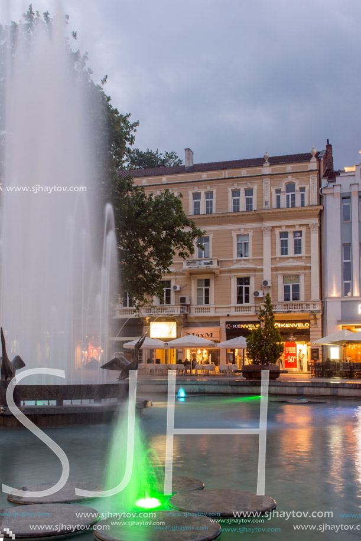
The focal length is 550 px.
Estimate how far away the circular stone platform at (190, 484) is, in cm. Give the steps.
Opposite edges: (171, 485), (204, 485)
Real span ≈ 36.8 cm
Span in the image = 204 − 171 = 33 px
Depth = focal length × real span ÷ span in the image = 550 × 36.8 ÷ 33 = 613.3 cm
